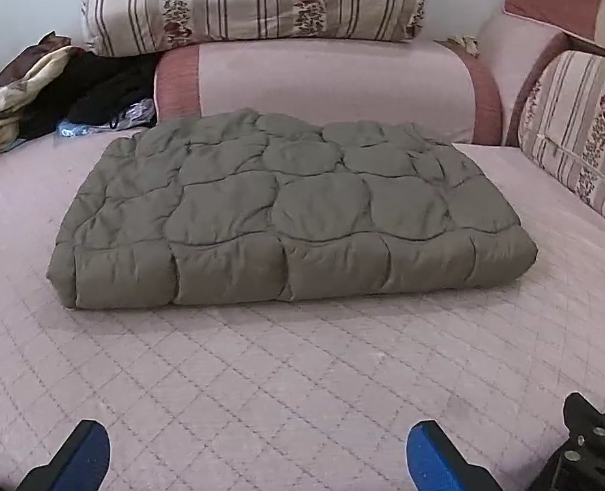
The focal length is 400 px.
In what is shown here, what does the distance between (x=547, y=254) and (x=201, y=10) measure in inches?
31.16

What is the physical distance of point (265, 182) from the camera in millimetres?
400

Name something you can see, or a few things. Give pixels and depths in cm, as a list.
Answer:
- pink bolster [326,81]: 80.5 cm
- bed [196,400]: 29.5 cm
- folded olive quilted garment [289,210]: 37.0 cm

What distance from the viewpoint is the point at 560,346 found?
1.196 feet

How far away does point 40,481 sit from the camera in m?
0.07

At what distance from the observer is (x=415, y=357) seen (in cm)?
34.6

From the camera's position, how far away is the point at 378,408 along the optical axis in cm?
30.1

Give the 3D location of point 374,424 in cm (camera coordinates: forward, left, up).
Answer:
(29.0, -6.0, -13.9)

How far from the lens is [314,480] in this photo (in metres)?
0.26

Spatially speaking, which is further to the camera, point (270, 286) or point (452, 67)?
point (452, 67)

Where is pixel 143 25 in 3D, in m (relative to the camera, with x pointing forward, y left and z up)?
(0.735, 0.325, 0.502)

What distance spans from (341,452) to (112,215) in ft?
1.04

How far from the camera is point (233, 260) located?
34.6 centimetres

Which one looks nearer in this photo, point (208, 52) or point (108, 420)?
point (108, 420)

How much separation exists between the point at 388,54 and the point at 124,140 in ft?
2.02

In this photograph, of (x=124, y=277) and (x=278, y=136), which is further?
(x=278, y=136)

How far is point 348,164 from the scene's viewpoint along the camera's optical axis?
456 millimetres

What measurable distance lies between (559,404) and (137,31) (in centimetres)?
97.5
